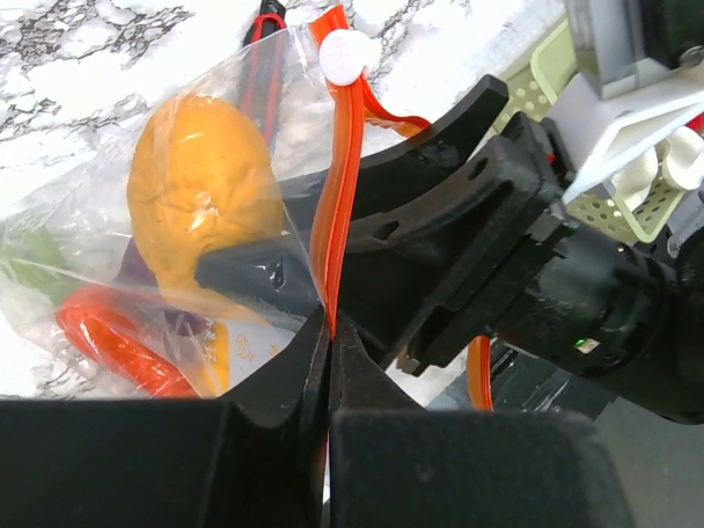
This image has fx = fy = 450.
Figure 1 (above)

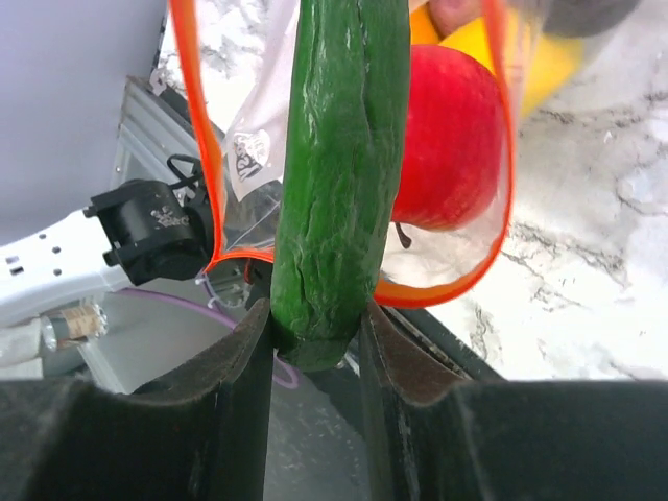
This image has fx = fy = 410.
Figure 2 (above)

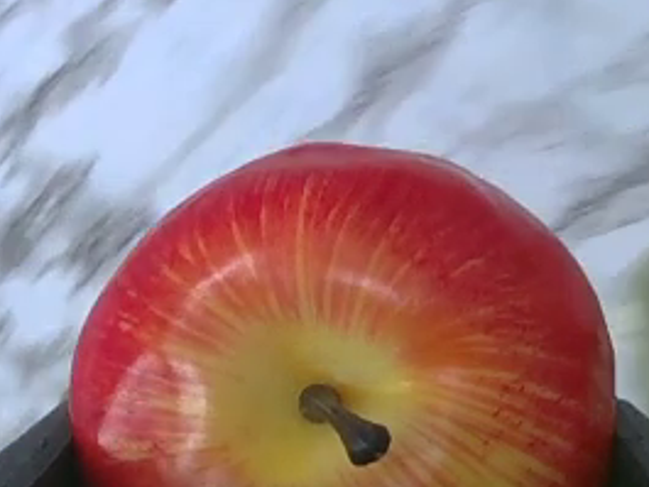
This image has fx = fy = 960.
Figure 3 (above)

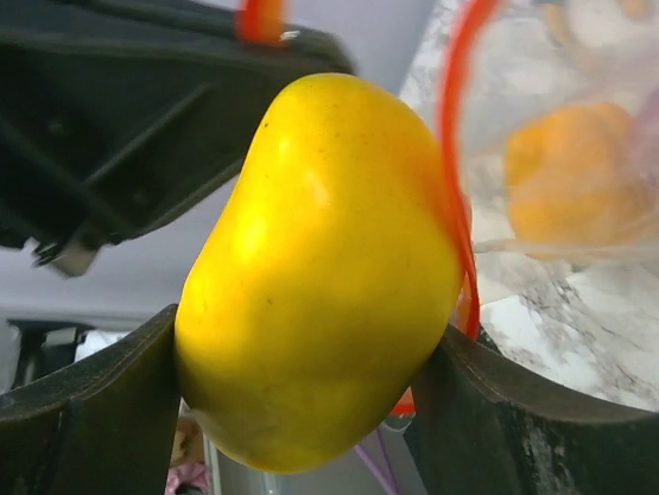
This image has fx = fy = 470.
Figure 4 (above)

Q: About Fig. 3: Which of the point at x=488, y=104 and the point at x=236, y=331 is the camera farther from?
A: the point at x=488, y=104
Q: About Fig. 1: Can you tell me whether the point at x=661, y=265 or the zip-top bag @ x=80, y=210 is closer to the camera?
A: the point at x=661, y=265
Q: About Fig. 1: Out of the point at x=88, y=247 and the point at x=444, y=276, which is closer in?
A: the point at x=444, y=276
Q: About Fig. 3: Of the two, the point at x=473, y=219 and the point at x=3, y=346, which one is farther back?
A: the point at x=3, y=346
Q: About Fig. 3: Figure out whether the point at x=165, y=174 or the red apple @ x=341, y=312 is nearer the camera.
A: the red apple @ x=341, y=312
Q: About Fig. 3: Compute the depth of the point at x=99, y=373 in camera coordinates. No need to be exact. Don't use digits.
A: twelve centimetres
